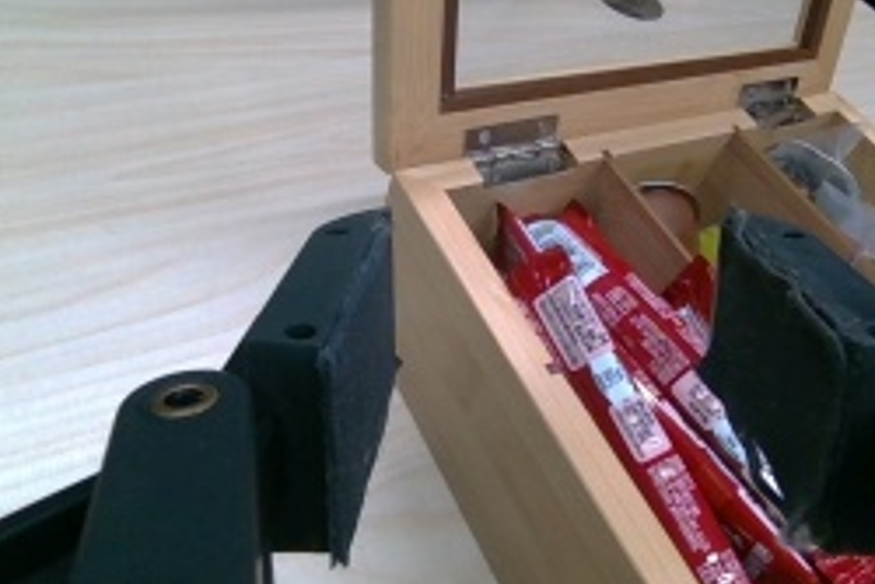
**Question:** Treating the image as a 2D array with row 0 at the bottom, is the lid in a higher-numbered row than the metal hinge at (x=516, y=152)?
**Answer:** yes

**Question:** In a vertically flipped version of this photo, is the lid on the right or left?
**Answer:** right

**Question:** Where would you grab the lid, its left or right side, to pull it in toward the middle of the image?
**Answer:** left

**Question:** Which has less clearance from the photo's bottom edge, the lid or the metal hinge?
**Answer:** the metal hinge

